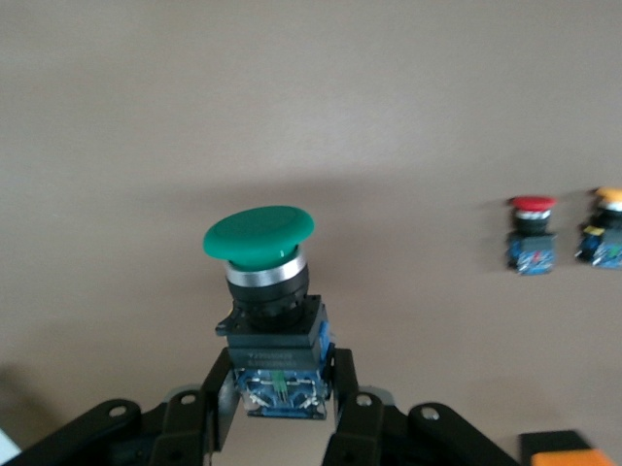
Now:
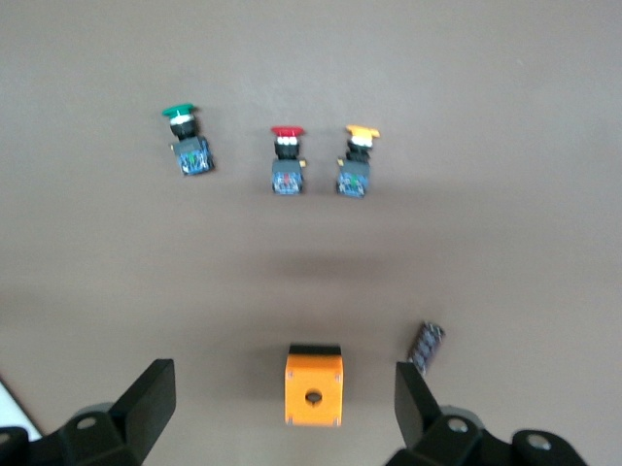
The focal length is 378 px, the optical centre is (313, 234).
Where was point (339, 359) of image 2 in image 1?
[595, 452]
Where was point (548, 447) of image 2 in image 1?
on the gripper
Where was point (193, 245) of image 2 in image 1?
[410, 337]
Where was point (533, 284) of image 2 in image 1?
out of view
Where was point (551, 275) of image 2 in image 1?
out of view
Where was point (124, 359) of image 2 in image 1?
out of view
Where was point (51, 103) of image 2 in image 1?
[248, 196]
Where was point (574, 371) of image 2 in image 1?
out of view
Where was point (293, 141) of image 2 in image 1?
[546, 214]
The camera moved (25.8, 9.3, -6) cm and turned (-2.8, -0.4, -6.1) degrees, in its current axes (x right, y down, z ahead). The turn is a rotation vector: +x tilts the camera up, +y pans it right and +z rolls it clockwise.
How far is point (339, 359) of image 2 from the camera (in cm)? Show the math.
In image 1: (595, 452)
Lens distortion: small
Without the rotation = (595, 452) rotated by (2.8, 0.4, 6.1) degrees = (568, 457)
Shift in x = 568 - 339 = 229 px
Pixels from centre = 568 - 313 = 255 px
Depth = (focal length * move right - pixels from centre * move ahead) / shift = (378 * 25.8 - 255 * (-6)) / 229 = (9752.4 - (-1530)) / 229 = 11282.4 / 229 = 49.3 cm
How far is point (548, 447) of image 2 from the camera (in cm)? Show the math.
In image 1: it moves with the camera, so can't triangulate
Depth: about 9.3 cm
